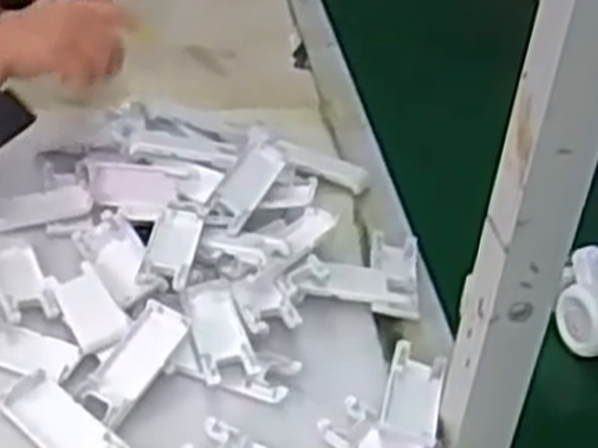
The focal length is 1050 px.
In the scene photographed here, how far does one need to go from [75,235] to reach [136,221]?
0.170ft

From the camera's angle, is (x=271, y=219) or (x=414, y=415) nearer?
(x=414, y=415)

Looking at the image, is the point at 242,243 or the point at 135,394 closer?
the point at 135,394

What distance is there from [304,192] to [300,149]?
0.307ft

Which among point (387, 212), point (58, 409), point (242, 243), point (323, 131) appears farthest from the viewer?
point (323, 131)

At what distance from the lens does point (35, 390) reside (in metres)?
0.716

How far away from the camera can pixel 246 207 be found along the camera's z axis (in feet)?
2.914

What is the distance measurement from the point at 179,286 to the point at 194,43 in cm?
44.6

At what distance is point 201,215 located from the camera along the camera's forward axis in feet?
2.872

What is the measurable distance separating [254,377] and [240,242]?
0.453 feet

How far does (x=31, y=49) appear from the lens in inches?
34.48

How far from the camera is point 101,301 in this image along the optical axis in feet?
2.599

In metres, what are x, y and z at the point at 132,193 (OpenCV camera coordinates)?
(-0.142, -0.026, 0.890)

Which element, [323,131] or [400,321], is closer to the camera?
[400,321]

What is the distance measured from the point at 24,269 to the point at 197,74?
38.6 centimetres

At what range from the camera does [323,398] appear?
75.8 centimetres

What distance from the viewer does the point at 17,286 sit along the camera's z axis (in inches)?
32.14

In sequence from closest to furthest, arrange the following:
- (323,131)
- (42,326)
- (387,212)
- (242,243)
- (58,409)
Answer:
(58,409) → (42,326) → (242,243) → (387,212) → (323,131)

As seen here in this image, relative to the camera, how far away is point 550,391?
880 mm

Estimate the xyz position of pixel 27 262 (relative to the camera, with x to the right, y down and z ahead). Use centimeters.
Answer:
(-22.0, 3.2, 84.3)

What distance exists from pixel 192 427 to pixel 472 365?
19.2 cm

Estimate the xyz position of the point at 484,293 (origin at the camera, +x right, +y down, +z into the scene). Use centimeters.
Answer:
(11.7, 4.4, 67.2)

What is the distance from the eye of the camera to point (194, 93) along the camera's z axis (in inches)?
43.70
